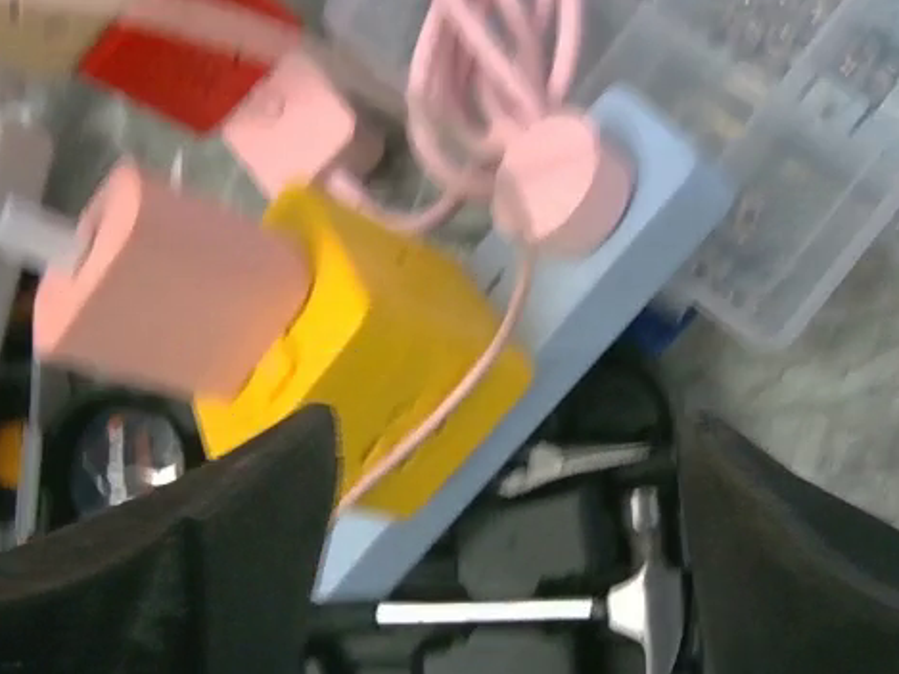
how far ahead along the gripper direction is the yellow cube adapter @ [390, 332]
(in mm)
Only counting the approach direction, the yellow cube adapter @ [390, 332] is forward of the fingertip plane by 36 mm.
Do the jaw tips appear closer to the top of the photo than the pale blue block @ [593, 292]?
No.
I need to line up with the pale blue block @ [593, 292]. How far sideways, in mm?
Measured sideways from the fingers, the position of the pale blue block @ [593, 292] is 20 mm to the right.
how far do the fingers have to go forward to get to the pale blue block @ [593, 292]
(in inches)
Measured along the approach axis, the fingertips are short of the pale blue block @ [593, 292] by 2.6 in.
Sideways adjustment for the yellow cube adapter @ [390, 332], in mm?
The side offset from the fingertips to the yellow cube adapter @ [390, 332] works out to 28 mm to the left.
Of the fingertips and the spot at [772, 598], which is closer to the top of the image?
The fingertips are nearer the top of the image than the spot at [772, 598].
